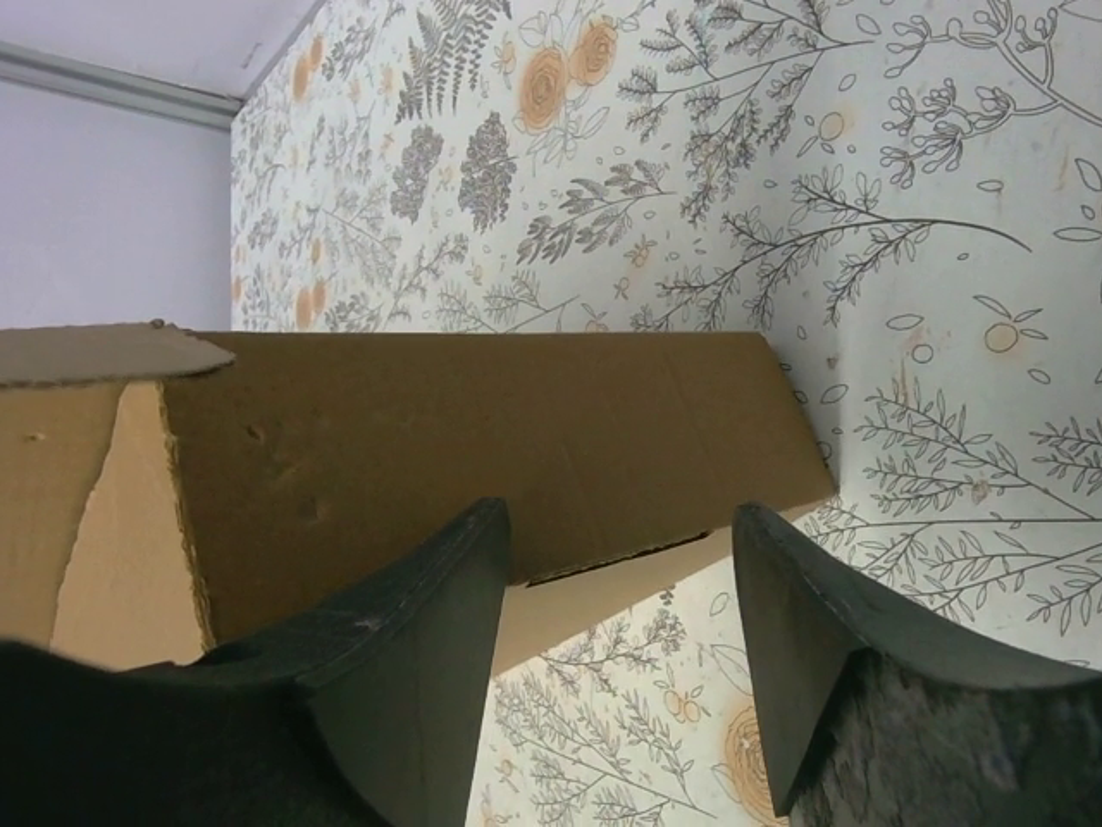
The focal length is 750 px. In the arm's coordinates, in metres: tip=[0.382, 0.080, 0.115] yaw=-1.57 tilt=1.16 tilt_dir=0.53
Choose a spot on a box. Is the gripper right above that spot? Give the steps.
Box: at (157, 478)
Spot straight below the gripper: (905, 490)
Error right in the image ~ -0.028 m
Error up in the image ~ 0.009 m
Image right, in the arm's axes = (cos(yaw), sin(yaw)) = (cos(-1.57), sin(-1.57)) = (0.001, -1.000)
Image up, in the arm's axes = (-sin(yaw), cos(yaw)) = (1.000, 0.001)
Move = error right * image right + error up * image up = -0.028 * (0.001, -1.000) + 0.009 * (1.000, 0.001) = (0.009, 0.028) m
New position = tip + move = (0.382, 0.080) + (0.009, 0.028) = (0.391, 0.108) m
Distance to move = sqrt(0.009**2 + 0.028**2) = 0.029 m
Lined up (within 0.02 m)? 0.029 >= 0.02, so no
